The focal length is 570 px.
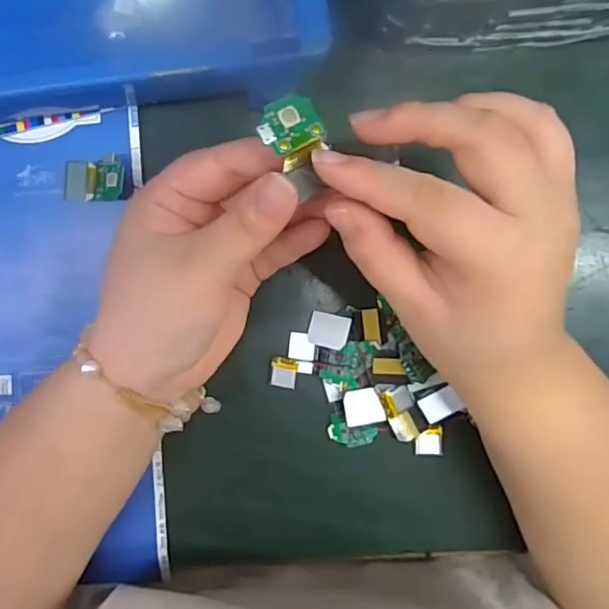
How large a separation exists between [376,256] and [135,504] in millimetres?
201

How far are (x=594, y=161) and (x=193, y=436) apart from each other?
271mm

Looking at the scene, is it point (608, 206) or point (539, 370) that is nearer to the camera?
point (539, 370)

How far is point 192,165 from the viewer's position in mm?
230

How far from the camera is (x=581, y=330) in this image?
34.4 cm

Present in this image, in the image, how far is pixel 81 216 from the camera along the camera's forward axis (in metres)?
0.301

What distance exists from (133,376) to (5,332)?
12.5 cm

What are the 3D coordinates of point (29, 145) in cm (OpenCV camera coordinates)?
(-15.8, -9.1, 29.7)

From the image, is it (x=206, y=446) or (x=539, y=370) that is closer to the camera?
(x=539, y=370)

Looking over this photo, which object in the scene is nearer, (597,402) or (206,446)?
(597,402)

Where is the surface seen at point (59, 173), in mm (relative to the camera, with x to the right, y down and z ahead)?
(-139, -75, 298)

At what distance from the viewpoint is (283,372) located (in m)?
0.320

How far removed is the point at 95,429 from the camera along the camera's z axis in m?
0.238

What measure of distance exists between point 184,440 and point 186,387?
0.075 m

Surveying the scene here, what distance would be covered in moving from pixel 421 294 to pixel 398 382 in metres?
0.104

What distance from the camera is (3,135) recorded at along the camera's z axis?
29.4 cm

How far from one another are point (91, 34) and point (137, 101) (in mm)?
43

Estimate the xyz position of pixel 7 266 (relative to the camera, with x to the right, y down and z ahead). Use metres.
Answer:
(-0.173, -0.022, 0.305)

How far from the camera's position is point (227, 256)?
0.220m

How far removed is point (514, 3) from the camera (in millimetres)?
283

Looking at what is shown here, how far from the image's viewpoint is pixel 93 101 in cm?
29.5
